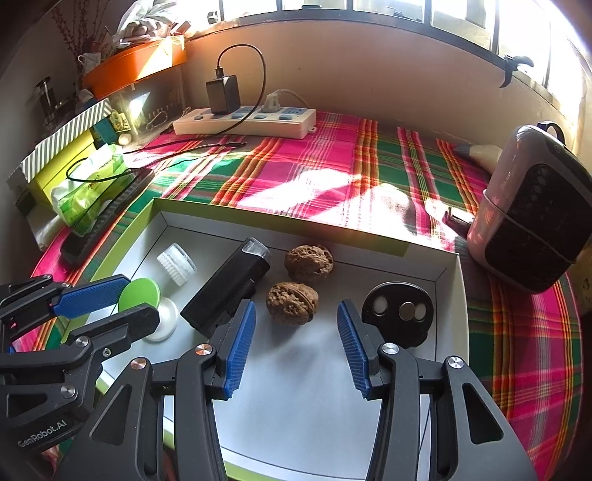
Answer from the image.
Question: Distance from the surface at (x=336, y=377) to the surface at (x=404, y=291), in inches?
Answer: 2.5

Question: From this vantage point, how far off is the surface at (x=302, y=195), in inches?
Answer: 8.3

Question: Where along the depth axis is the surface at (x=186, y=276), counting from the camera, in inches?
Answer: 5.6

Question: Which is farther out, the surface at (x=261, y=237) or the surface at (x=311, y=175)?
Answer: surface at (x=311, y=175)

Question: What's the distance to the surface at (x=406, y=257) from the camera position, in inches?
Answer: 5.4

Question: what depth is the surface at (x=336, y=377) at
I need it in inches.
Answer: 4.5

